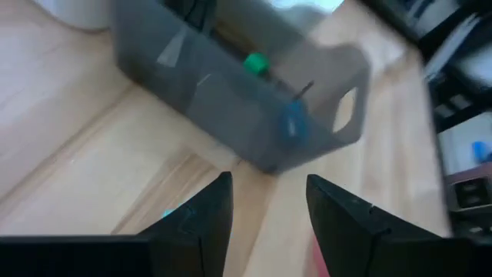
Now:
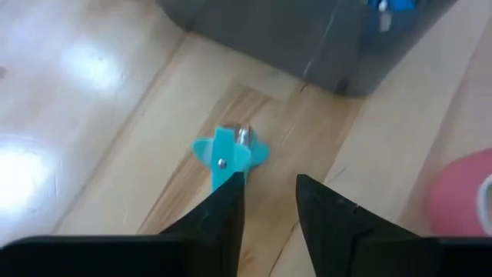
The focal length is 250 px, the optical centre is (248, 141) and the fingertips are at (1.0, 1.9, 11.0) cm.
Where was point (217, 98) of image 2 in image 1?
[164, 159]
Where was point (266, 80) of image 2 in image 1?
[209, 150]
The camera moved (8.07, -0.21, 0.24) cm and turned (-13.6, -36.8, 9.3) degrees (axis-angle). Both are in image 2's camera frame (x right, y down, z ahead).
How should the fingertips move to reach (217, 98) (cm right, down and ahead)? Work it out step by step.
In image 1: (164, 159)
Lens distortion: small
Without the rotation = (164, 159) rotated by (13.6, 36.8, -9.3) degrees = (329, 97)
Disparity in x = 329 - 217 = 112 px
Pixels from centre = 329 - 248 = 81 px
Depth = (focal length * move right - pixels from centre * move ahead) / disparity = (250 * 8.07 - 81 * 0.24) / 112 = (2017.5 - 19.44) / 112 = 1998.06 / 112 = 17.8 cm
Right of the camera = (x - centre x) * depth / focal length = (217 - 248) * 17.8 / 250 = -2.2 cm
Down from the camera = (y - centre y) * depth / focal length = (98 - 141) * 17.8 / 250 = -3.1 cm
From the fingertips = (right, down, depth) - fingertips = (-2.2, -3.1, 17.8) - (1.0, 1.9, 11.0) = (-3.2, -5.0, 6.8) cm
Would the fingertips close on that exact spot? no
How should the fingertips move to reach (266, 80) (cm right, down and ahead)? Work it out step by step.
In image 1: (209, 150)
Lens distortion: small
Without the rotation = (209, 150) rotated by (13.6, 36.8, -9.3) degrees = (378, 78)
Disparity in x = 378 - 266 = 112 px
Pixels from centre = 378 - 248 = 130 px
Depth = (focal length * move right - pixels from centre * move ahead) / disparity = (250 * 8.07 - 130 * 0.24) / 112 = (2017.5 - 31.2) / 112 = 1986.3 / 112 = 17.7 cm
Right of the camera = (x - centre x) * depth / focal length = (266 - 248) * 17.7 / 250 = 1.3 cm
Down from the camera = (y - centre y) * depth / focal length = (80 - 141) * 17.7 / 250 = -4.3 cm
From the fingertips = (right, down, depth) - fingertips = (1.3, -4.3, 17.7) - (1.0, 1.9, 11.0) = (0.3, -6.2, 6.7) cm
Would the fingertips close on that exact spot? no
